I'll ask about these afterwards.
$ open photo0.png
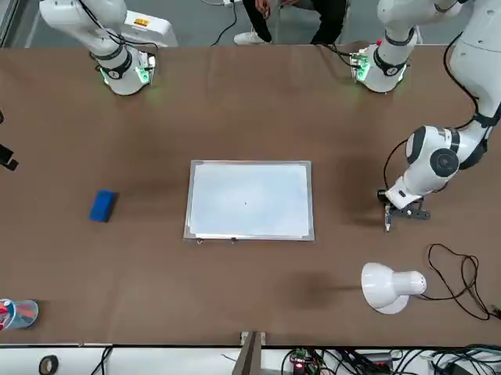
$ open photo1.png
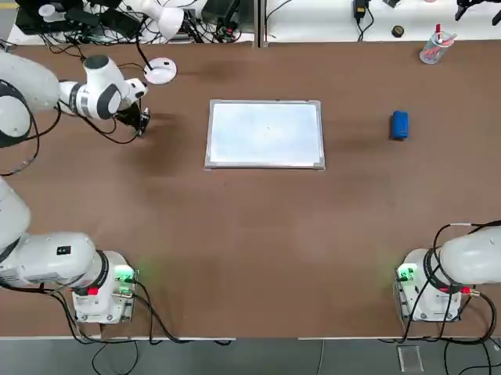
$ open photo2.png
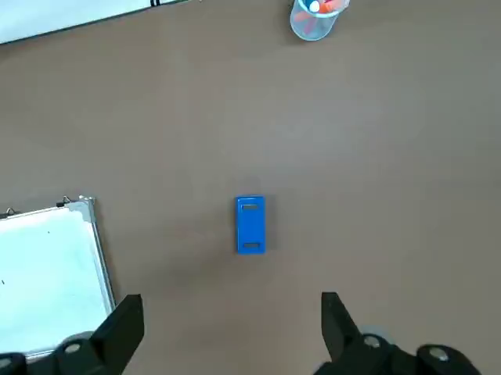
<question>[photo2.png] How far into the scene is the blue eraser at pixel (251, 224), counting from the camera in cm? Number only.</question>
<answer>56.4</answer>
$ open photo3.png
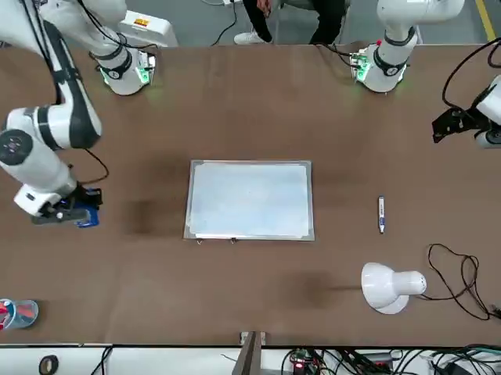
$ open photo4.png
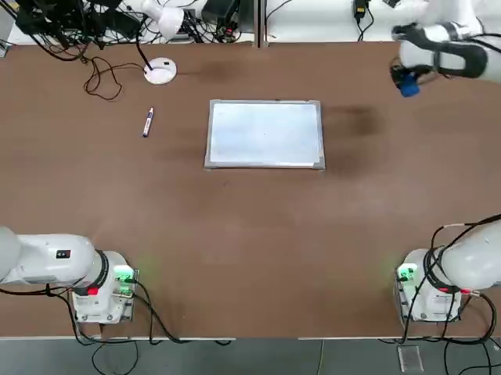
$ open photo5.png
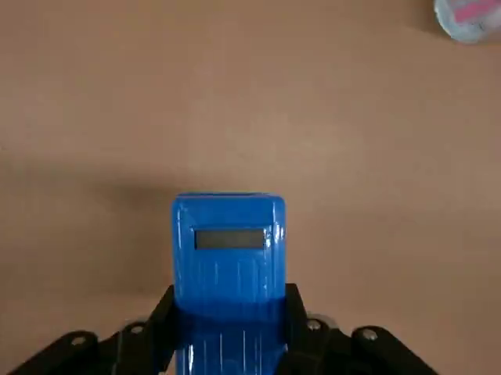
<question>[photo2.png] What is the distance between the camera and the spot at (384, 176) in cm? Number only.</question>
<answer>58.6</answer>
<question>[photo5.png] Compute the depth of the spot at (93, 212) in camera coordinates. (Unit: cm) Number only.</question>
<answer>31.7</answer>
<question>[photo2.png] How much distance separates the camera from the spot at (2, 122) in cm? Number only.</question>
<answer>59.7</answer>
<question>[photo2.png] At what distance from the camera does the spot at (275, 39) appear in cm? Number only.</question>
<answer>57.4</answer>
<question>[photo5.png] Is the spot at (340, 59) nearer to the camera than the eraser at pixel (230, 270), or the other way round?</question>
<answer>eraser at pixel (230, 270)</answer>
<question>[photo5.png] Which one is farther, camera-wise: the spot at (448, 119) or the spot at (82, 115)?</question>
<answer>spot at (448, 119)</answer>
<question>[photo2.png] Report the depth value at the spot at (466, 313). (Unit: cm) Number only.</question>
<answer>59.9</answer>
